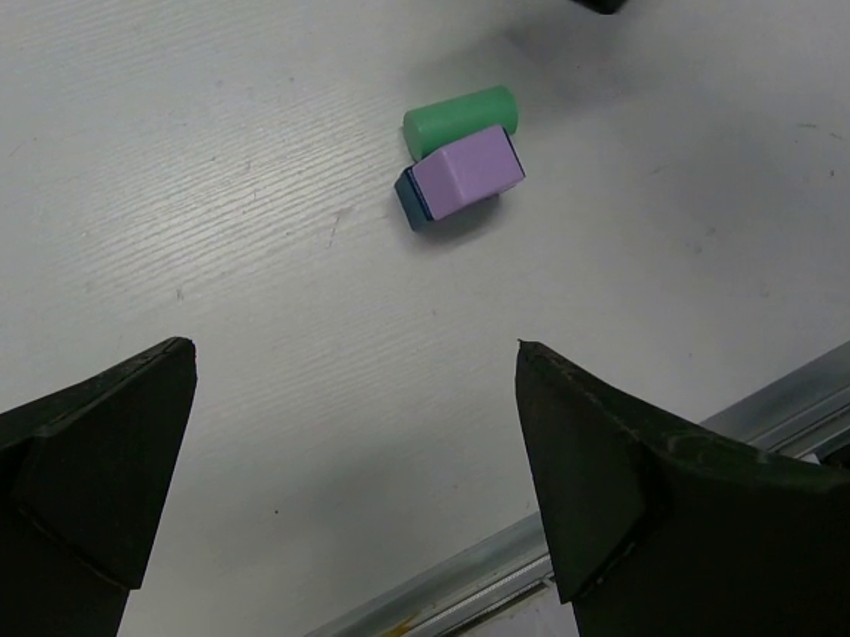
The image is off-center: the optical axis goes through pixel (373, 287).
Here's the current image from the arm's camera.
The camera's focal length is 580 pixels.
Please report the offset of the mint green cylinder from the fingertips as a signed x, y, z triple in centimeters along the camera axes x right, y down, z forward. 3.9, -10.5, 16.6
